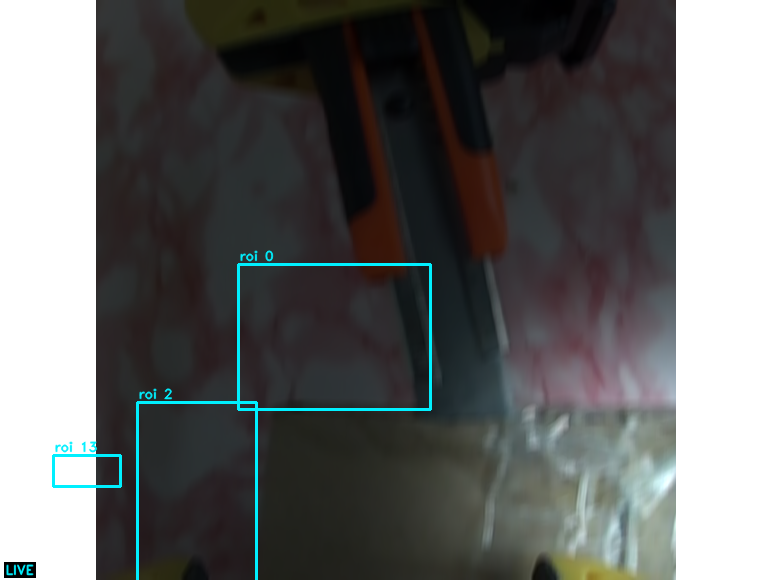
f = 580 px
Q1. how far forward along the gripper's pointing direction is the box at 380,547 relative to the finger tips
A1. 0.011 m

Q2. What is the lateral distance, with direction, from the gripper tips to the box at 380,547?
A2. right by 0.008 m

